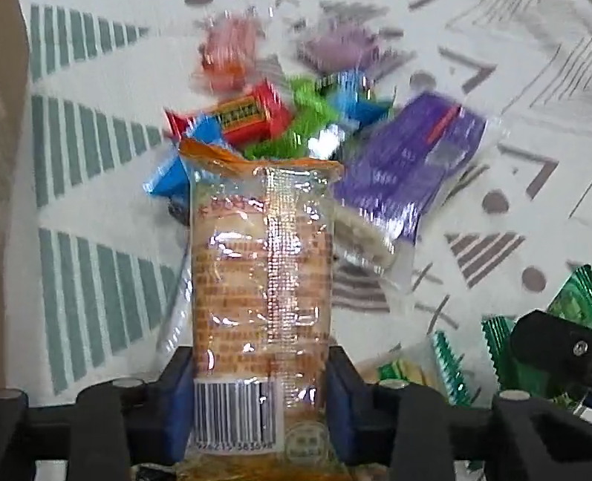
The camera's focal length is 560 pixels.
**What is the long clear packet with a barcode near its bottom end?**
It looks like a packet of round crackers or biscuits in a see-through wrapper.

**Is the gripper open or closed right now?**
The gripper is partly closed, with its fingers on either side of a packet.

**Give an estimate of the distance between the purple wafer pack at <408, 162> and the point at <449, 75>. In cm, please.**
11.7 centimeters.

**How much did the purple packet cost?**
The photo can't tell me what the purple packet cost.

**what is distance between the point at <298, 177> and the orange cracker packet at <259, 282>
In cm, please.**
2.9 centimeters.

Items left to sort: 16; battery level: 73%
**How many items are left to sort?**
There are 16 items left to sort.

